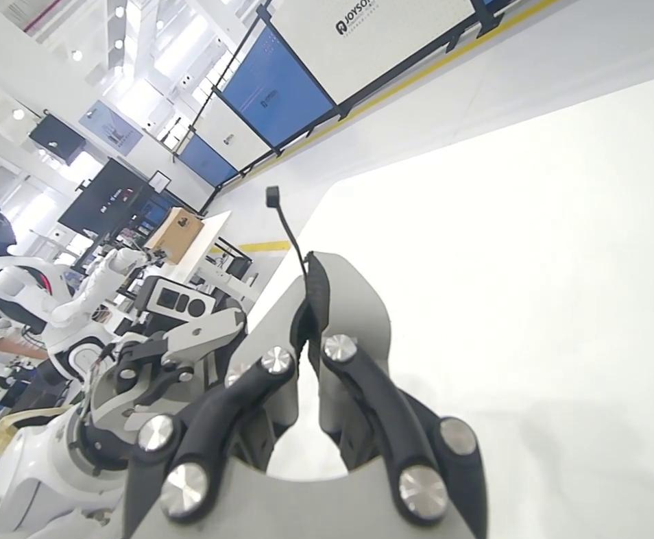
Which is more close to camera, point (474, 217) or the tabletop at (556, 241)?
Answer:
The tabletop at (556, 241) is nearer.
